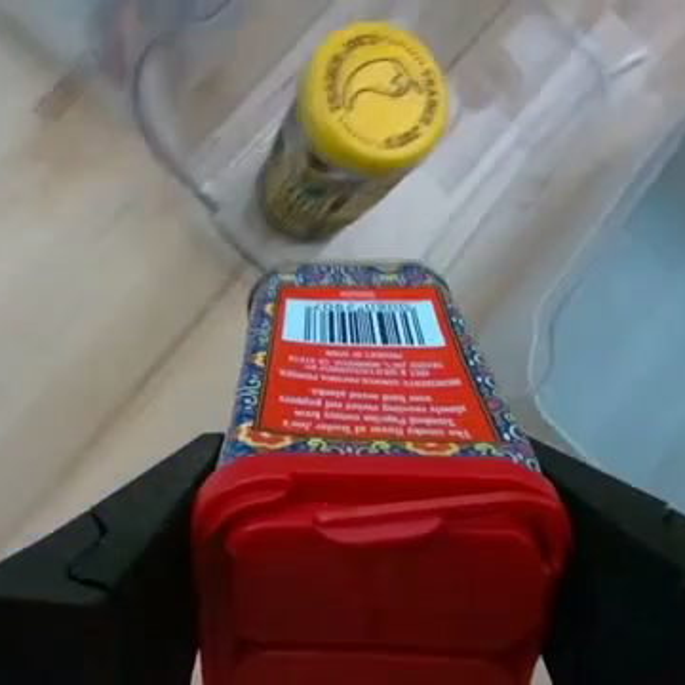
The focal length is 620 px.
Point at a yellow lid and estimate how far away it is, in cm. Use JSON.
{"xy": [370, 101], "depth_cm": 19.4}
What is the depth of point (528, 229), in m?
0.327
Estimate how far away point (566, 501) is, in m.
0.078
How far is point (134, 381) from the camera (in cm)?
28.4
